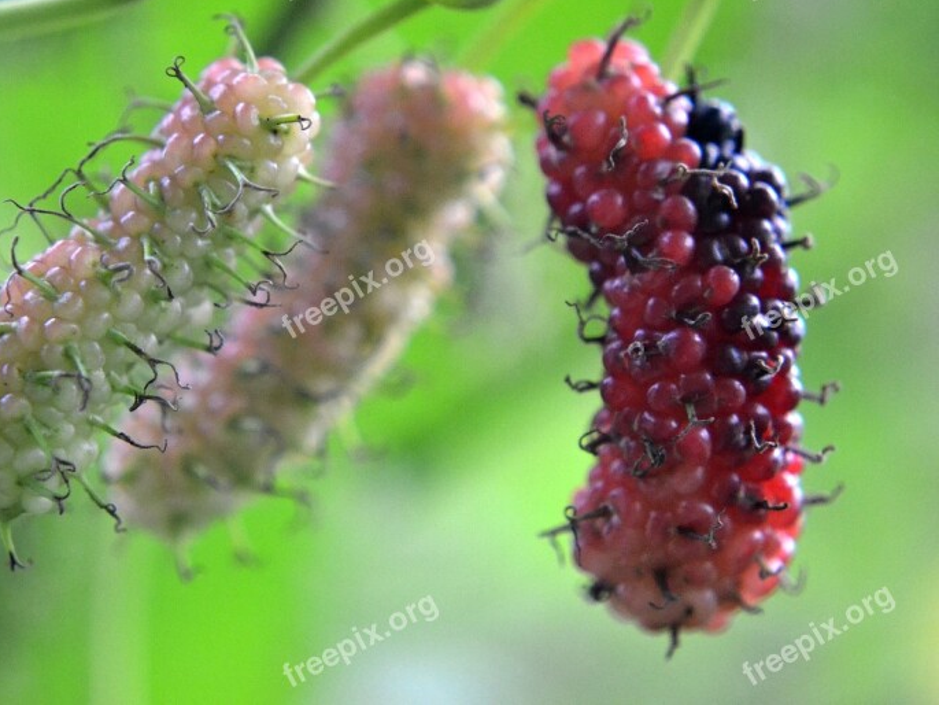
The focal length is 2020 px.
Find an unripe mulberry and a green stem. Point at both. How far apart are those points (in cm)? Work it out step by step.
Unripe mulberry: at (676, 339), depth ≈ 9.9 cm
Green stem: at (361, 34), depth ≈ 10.6 cm
Difference in the image plane ≈ 2.2 cm
Depth difference = 10.6 - 9.9 = 0.7 cm
Straight-line distance = √(difference in the image plane² + depth difference²) = √(2.2² + 0.7²) = 2.3 cm
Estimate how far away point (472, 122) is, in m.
0.124
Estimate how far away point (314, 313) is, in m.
0.123
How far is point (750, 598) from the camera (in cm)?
10.5
